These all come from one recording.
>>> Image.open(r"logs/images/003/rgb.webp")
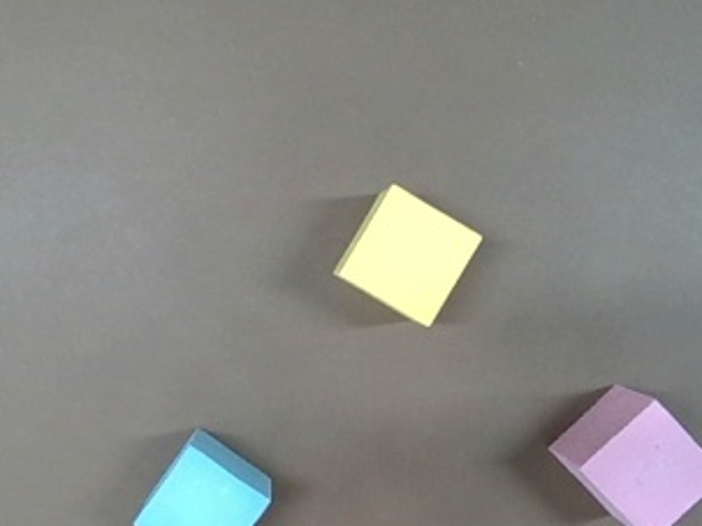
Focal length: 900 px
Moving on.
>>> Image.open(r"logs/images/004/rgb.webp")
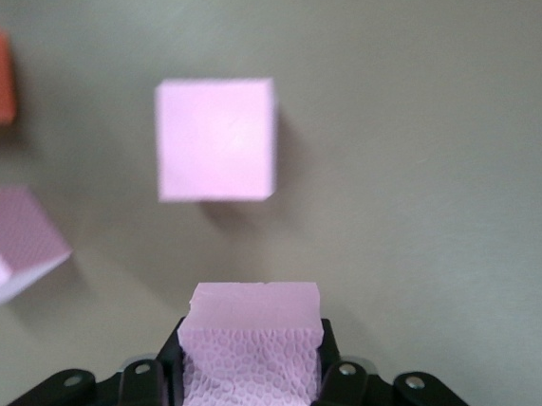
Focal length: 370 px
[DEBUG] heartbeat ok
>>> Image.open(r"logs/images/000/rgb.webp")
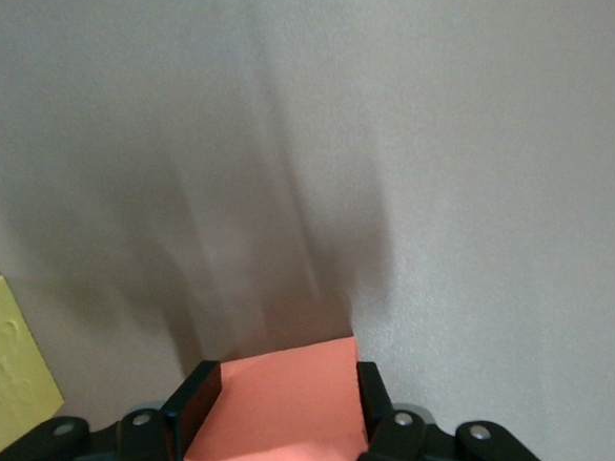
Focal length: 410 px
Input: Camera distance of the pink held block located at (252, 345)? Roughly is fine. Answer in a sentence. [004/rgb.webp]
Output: In camera coordinates, the pink held block located at (252, 345) has a depth of 137 mm.
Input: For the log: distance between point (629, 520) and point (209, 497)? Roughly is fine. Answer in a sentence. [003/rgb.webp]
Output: distance from point (629, 520) to point (209, 497) is roughly 247 mm
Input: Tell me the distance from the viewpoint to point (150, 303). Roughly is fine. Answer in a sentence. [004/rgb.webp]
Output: By my estimate, point (150, 303) is 270 mm from the camera.
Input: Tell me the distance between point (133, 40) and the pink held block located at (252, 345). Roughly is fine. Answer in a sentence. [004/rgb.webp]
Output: The vector from point (133, 40) to the pink held block located at (252, 345) has a length of 224 mm.
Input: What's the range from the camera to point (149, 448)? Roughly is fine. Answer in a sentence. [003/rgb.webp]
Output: The estimated depth of point (149, 448) from the camera is 575 mm.
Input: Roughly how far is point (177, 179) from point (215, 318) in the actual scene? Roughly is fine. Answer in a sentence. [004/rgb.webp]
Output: The actual distance between point (177, 179) and point (215, 318) is close to 84 mm.
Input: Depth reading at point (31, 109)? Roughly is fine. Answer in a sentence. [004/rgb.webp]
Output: The estimated depth of point (31, 109) from the camera is 267 mm.
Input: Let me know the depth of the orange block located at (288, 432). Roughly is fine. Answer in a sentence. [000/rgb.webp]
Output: The orange block located at (288, 432) lies at roughly 126 mm from the camera.
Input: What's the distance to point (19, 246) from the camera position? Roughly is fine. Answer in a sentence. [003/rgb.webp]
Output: Seen from the camera, point (19, 246) lies at a depth of 566 mm.
